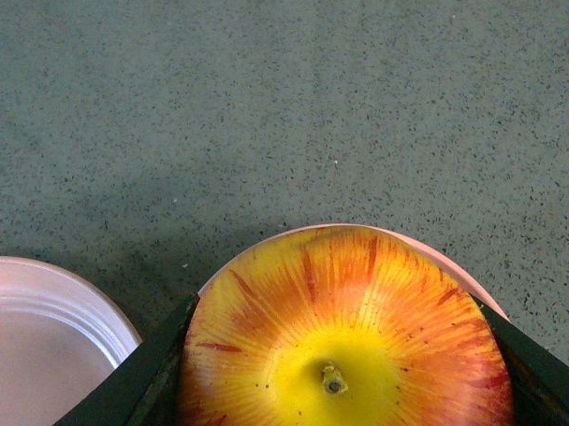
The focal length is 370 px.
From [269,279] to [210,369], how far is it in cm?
2.0

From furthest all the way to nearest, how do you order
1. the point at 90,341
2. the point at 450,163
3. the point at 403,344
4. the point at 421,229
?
the point at 450,163, the point at 421,229, the point at 90,341, the point at 403,344

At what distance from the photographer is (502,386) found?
0.072 m

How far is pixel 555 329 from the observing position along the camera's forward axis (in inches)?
7.34

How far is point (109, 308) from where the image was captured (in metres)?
0.167

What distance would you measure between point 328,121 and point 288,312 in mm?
205

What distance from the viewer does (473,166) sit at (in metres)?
0.235

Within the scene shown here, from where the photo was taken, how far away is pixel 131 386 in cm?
6.6

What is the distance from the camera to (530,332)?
0.608 feet

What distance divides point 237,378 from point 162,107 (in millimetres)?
238

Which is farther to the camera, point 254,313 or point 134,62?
point 134,62

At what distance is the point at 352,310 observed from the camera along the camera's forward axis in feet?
0.234

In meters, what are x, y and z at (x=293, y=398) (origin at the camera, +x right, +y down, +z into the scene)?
(0.002, 0.034, 0.068)

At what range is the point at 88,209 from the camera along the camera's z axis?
0.227 meters

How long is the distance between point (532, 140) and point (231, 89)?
209 mm

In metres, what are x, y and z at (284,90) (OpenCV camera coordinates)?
(0.000, -0.089, 0.273)

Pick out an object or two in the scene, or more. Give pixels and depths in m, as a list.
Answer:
- apple [345, 336]: 0.071 m
- plate [56, 327]: 0.182 m

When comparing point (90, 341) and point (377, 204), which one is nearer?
point (90, 341)
